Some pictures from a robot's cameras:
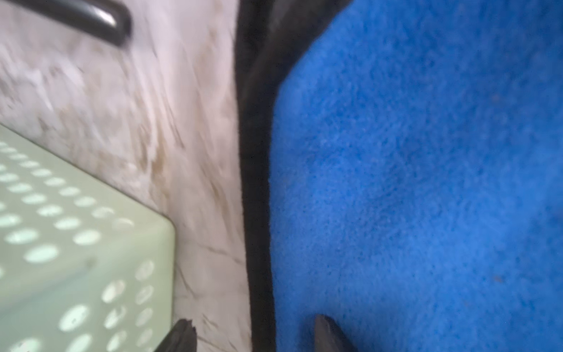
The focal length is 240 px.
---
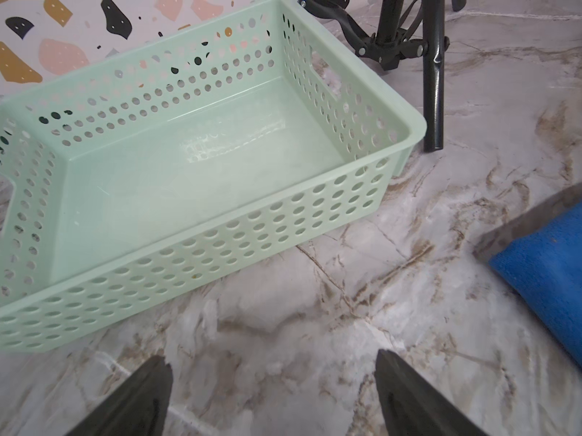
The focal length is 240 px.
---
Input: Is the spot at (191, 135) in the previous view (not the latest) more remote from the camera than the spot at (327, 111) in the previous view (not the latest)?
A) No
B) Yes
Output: B) Yes
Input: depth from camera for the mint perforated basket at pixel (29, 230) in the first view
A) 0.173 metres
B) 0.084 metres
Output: B) 0.084 metres
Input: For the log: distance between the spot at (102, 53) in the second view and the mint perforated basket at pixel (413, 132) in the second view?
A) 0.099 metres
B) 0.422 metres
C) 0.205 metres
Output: B) 0.422 metres
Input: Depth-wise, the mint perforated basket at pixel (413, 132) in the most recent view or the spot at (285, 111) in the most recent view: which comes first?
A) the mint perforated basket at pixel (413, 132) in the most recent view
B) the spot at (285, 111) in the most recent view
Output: A) the mint perforated basket at pixel (413, 132) in the most recent view
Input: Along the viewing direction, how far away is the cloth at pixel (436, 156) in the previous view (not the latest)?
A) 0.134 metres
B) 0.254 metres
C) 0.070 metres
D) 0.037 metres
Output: C) 0.070 metres
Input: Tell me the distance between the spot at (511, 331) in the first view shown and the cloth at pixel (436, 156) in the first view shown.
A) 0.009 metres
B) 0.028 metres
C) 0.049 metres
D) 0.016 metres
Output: C) 0.049 metres
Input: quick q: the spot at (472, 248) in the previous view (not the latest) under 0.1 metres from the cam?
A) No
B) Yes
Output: B) Yes
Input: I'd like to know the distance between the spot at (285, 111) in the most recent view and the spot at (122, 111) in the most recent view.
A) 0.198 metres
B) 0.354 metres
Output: A) 0.198 metres
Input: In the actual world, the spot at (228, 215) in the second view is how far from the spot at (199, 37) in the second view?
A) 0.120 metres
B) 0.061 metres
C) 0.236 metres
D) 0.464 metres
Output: C) 0.236 metres
